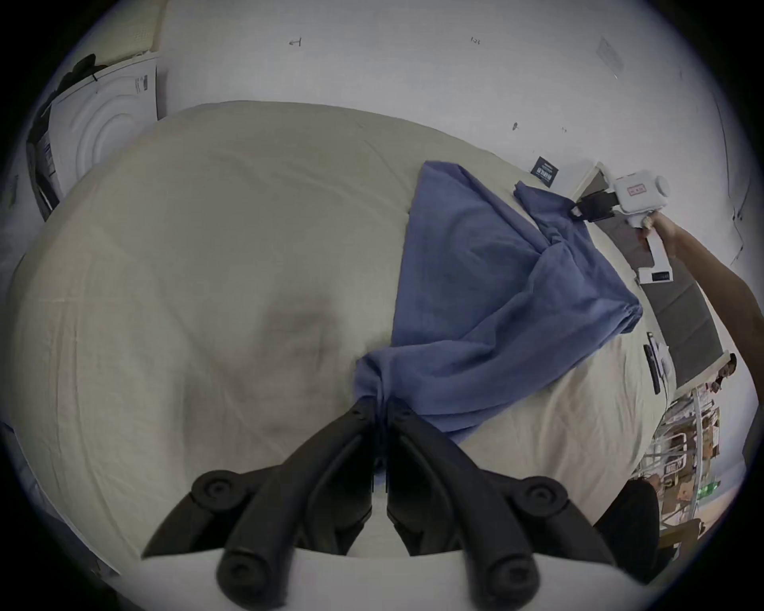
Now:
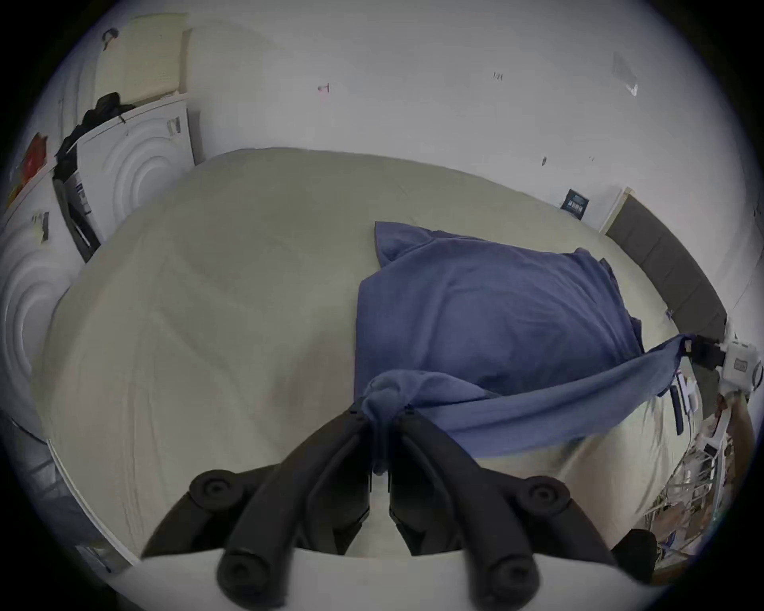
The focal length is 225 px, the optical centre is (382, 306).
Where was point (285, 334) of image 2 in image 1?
[220, 221]
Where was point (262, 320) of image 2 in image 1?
[199, 213]
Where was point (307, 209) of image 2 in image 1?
[265, 135]
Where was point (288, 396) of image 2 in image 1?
[210, 278]
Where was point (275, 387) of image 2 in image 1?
[198, 270]
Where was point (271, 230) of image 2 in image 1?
[225, 150]
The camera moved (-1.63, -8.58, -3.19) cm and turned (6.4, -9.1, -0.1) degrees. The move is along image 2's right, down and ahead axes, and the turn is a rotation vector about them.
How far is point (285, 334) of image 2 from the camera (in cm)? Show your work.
In image 1: (220, 221)
Lens distortion: too large to triangulate
Estimated depth ≈ 21.9 cm
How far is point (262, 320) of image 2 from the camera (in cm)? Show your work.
In image 1: (199, 213)
Lens distortion: too large to triangulate
Estimated depth ≈ 22.4 cm
